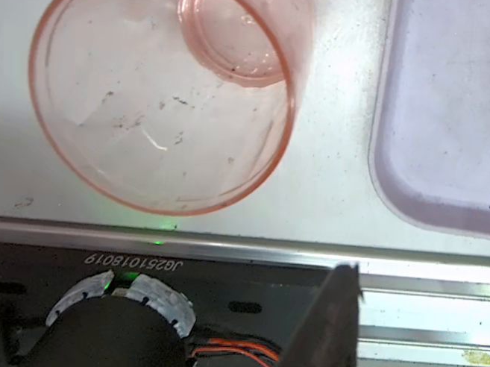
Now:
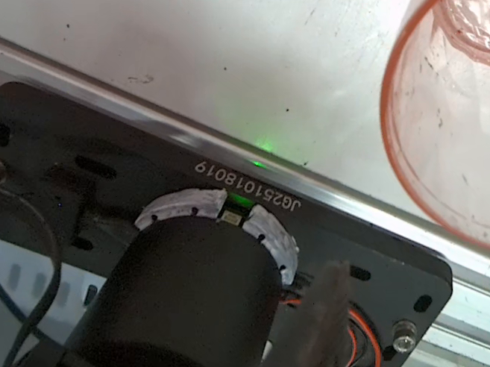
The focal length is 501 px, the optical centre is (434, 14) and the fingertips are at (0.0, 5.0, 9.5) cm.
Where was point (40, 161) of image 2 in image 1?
out of view
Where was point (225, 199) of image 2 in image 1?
[112, 278]
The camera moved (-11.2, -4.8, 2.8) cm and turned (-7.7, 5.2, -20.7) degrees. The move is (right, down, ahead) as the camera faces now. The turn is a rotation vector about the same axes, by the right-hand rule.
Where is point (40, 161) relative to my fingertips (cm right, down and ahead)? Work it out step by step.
In image 1: out of view, so can't triangulate
Depth ≈ 19.0 cm
Right of the camera ≈ -15.0 cm
Down from the camera ≈ 5.2 cm
Offset = (right, down, depth) - fingertips = (-15.0, 5.2, 19.0) - (0.0, 5.0, 9.5) = (-15.0, 0.2, 9.5) cm
If I closed now, would that point be between the fingertips? no
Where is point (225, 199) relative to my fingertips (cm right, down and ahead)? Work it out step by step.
In image 1: (112, 278)
Lens distortion: small
Corrected for the turn = (112, 278) rotated by (7.7, -5.2, 20.7) degrees = (-4, 75)
Parallax in x = -4 - 225 = -229 px
Pixels from centre = -4 - 434 = -438 px
Depth = (focal length · move right - pixels from centre · move ahead) / parallax = (501 · (-11.2) - (-438) · 2.8) / (-229) = (-5611.2 - (-1226.4)) / (-229) = -4384.8 / (-229) = 19.1 cm
Right of the camera ≈ -8.0 cm
Down from the camera ≈ 6.6 cm
Offset = (right, down, depth) - fingertips = (-8.0, 6.6, 19.1) - (0.0, 5.0, 9.5) = (-8.0, 1.6, 9.6) cm
If I closed now, would that point be between the fingertips? no
